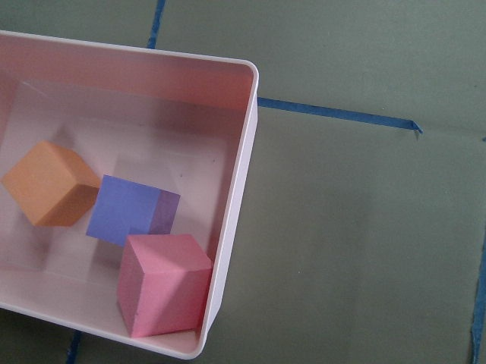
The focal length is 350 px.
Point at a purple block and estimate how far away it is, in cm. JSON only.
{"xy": [129, 208], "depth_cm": 33.2}
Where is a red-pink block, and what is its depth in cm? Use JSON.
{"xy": [165, 269], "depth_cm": 27.8}
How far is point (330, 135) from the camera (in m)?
0.380
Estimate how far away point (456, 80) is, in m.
0.371
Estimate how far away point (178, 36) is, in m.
0.419
